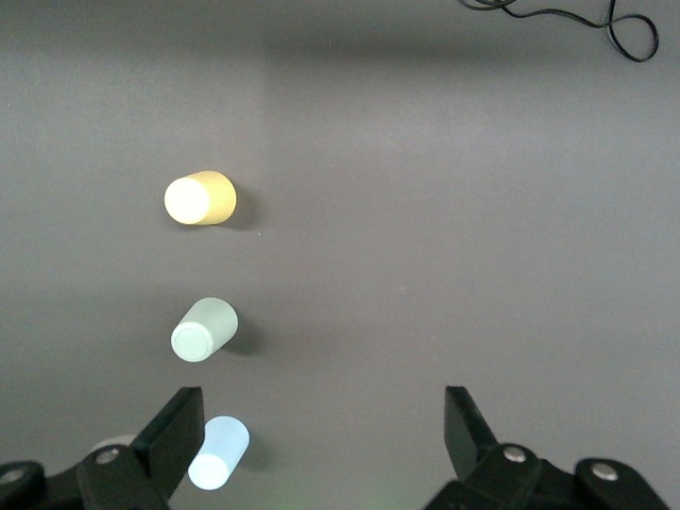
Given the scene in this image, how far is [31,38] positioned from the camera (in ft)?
1.794

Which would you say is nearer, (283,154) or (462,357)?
(283,154)

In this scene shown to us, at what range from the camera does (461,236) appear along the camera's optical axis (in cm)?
59.1

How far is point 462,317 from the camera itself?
615 mm

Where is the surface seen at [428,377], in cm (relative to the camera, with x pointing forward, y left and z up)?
(63.4, -13.3, -18.7)

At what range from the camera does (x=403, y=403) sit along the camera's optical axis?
0.643 metres

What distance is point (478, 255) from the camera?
59.7 cm

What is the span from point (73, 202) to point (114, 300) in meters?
0.153

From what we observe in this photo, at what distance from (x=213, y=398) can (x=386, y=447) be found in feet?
0.942

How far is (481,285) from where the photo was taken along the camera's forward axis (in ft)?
1.985

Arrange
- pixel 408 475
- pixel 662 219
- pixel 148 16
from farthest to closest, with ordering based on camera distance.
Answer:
pixel 408 475 → pixel 662 219 → pixel 148 16

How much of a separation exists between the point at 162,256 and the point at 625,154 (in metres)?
0.675

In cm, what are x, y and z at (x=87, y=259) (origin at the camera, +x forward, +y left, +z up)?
(60.4, 37.8, -0.5)

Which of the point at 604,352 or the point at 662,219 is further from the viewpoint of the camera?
the point at 604,352

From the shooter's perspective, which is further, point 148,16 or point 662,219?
point 662,219

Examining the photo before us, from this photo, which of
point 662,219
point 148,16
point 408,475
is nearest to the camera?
point 148,16

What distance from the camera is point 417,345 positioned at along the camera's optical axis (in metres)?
0.624

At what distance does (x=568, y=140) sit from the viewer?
56.4 cm

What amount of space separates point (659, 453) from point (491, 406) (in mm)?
286

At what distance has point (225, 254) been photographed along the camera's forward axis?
601 mm

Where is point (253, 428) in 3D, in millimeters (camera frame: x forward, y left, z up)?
(655, 143, -276)

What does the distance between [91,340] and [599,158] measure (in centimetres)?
79.4

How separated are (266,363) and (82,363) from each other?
0.947 ft
